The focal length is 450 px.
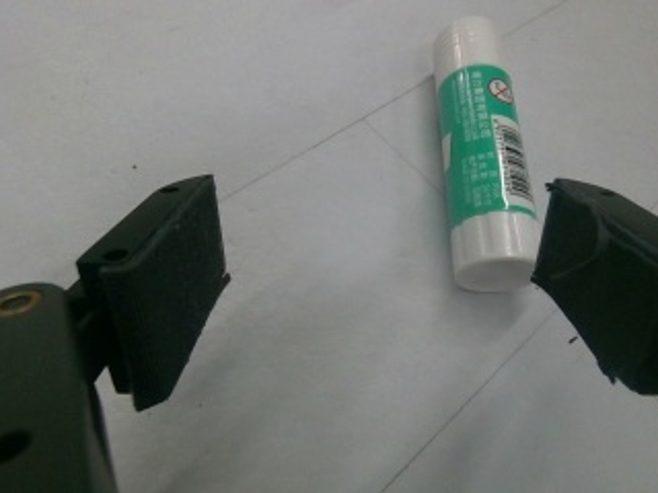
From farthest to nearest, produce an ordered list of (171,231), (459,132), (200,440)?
(459,132) → (200,440) → (171,231)

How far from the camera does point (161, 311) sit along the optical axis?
3.15 inches

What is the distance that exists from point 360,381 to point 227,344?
3.8 centimetres

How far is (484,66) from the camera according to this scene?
144 millimetres

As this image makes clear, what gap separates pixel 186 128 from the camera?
156mm

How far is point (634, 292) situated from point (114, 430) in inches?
4.66

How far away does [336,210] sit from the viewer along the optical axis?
145mm

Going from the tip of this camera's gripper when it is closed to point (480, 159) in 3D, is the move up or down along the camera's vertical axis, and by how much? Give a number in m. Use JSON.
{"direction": "up", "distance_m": 0.021}

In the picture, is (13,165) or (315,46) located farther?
(315,46)

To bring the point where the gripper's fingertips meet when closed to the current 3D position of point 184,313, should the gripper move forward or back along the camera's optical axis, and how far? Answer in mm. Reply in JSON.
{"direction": "back", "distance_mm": 18}

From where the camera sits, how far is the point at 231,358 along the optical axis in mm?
121

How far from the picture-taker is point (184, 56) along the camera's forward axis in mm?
172

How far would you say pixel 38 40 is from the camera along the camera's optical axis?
170 millimetres

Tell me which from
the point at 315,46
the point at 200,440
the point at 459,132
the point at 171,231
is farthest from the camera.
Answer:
the point at 315,46

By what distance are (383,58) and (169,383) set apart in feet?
0.485

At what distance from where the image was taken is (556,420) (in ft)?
0.389

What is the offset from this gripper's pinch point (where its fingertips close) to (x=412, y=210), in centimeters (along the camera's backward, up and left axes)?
(-3.9, 0.7, -1.7)

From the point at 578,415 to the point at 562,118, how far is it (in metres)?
0.112

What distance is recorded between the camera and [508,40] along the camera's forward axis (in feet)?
0.623

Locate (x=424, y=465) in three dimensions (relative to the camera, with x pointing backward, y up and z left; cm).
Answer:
(-11.2, -5.6, -2.4)

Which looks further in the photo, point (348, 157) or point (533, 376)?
point (348, 157)

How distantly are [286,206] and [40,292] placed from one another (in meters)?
0.080

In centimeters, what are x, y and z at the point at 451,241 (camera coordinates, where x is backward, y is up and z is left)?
(-13.0, 0.2, -3.6)

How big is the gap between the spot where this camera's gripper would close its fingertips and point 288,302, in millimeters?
37

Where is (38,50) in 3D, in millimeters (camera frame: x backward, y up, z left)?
(-167, 72, 106)
